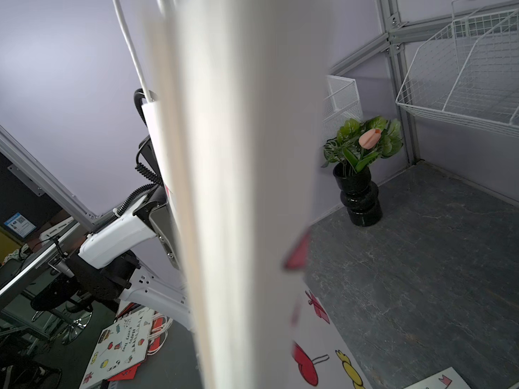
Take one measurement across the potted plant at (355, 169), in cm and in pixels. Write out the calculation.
Actual size ≈ 23.2 cm
Edge pixels: (345, 206), (370, 119)
Apparent size = √((370 - 345)² + (206 - 119)²) = 91 px
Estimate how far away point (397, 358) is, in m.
0.46
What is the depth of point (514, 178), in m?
0.53
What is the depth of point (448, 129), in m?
0.64
